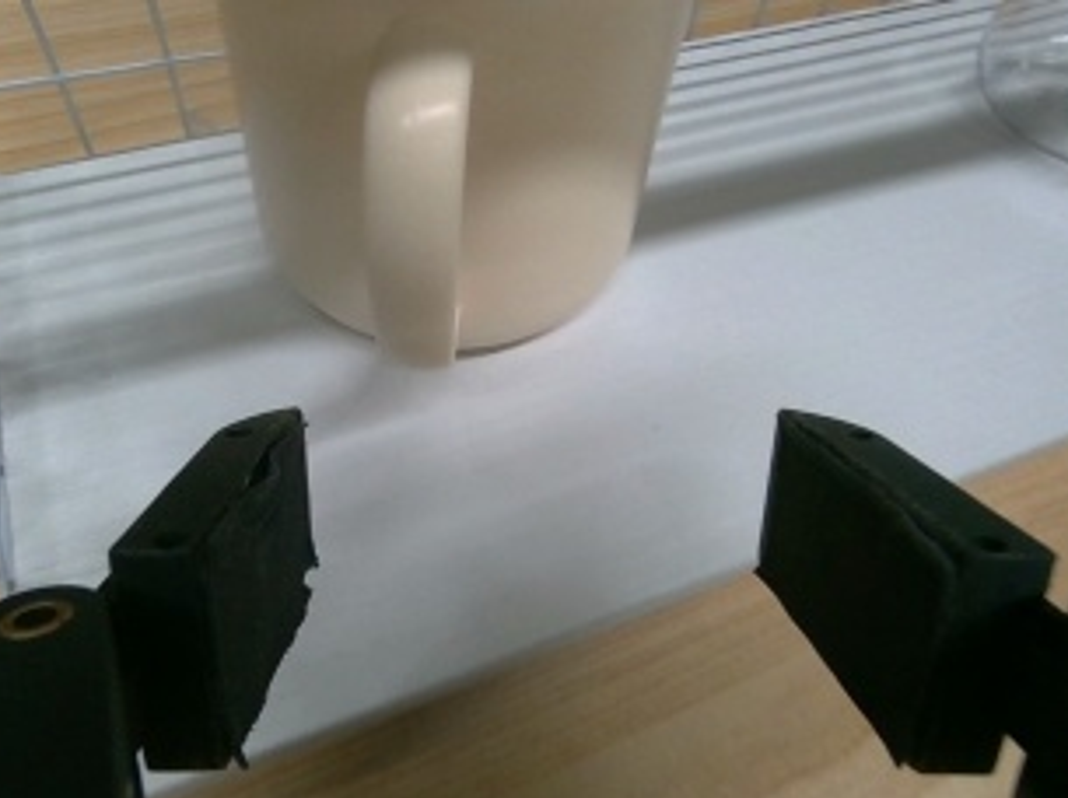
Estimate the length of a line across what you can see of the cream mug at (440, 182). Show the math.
Actual span ~ 7.5 cm
Endpoints: (253, 182), (642, 182)
Apparent span = 642 - 253 = 389 px
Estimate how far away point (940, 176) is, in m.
0.205
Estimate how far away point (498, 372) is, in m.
0.164
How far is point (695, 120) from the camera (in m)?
0.213
